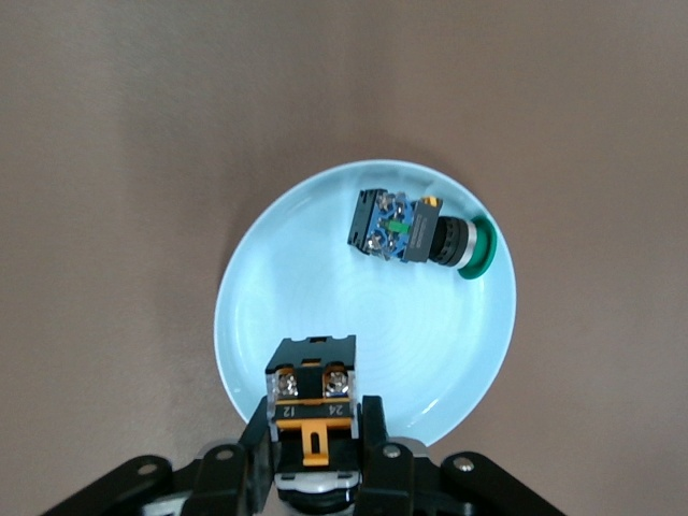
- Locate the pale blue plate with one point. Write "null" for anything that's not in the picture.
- x=269, y=291
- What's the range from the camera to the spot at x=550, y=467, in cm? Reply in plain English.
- The depth is 33.1 cm.
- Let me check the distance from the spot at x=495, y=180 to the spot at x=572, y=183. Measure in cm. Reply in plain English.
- Best guess: 6.3 cm.
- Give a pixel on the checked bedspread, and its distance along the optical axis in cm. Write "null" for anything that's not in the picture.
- null
